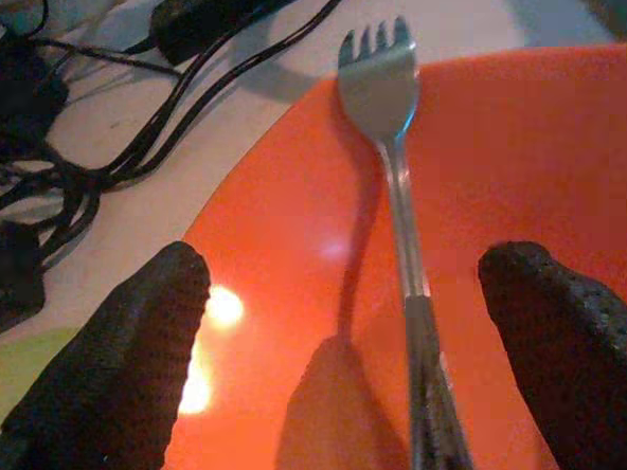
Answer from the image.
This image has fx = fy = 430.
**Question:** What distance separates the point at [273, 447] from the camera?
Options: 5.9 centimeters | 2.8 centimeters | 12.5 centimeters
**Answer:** 12.5 centimeters

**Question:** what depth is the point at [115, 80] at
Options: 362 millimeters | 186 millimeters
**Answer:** 362 millimeters

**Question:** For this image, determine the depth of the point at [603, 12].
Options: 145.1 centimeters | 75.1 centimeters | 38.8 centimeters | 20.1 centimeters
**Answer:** 20.1 centimeters

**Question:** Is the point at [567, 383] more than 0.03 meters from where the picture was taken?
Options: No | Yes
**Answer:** Yes

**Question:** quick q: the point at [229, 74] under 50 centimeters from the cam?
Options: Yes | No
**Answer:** Yes

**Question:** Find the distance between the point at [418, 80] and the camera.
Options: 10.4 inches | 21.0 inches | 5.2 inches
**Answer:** 5.2 inches

